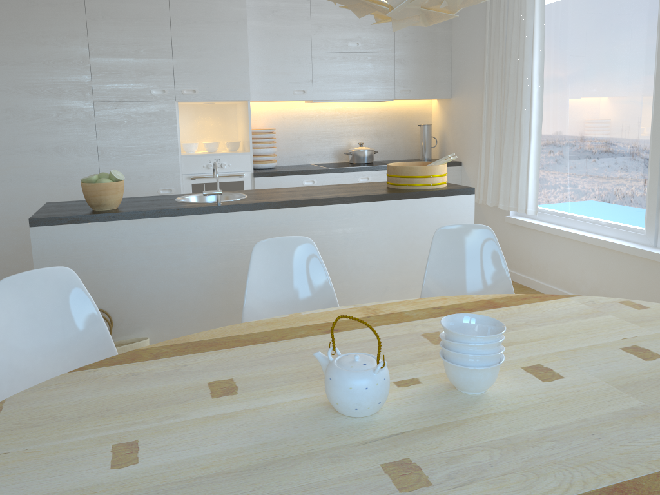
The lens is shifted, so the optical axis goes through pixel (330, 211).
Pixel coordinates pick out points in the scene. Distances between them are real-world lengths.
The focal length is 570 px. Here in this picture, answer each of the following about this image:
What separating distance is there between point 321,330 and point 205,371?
406mm

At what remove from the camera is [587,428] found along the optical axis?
118cm

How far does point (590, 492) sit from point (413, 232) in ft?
7.77

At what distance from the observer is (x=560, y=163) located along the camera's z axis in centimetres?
430

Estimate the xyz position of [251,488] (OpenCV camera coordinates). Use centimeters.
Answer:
(-14, 49, 101)

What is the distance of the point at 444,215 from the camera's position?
3.37 meters

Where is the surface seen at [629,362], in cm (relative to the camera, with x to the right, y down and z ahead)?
(78, 39, 149)

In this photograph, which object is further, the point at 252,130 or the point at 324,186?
the point at 252,130

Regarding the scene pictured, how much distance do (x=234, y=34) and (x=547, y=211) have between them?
2.85m

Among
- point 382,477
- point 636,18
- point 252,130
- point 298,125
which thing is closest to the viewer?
point 382,477

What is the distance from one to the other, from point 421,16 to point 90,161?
12.0ft

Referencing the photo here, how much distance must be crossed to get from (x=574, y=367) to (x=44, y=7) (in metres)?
4.22

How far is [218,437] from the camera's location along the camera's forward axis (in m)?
1.18

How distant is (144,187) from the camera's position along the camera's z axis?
4520mm

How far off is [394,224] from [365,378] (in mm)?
2097

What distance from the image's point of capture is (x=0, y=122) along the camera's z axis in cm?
413

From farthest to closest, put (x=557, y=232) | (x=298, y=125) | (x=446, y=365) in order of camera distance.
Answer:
(x=298, y=125), (x=557, y=232), (x=446, y=365)

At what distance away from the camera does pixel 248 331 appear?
1773 mm

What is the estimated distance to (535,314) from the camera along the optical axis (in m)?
1.86

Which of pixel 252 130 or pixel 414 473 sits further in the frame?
pixel 252 130

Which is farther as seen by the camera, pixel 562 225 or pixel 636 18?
pixel 562 225

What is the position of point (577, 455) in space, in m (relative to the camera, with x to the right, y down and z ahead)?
(0.47, 0.46, 1.09)

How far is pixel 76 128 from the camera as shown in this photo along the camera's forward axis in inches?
169
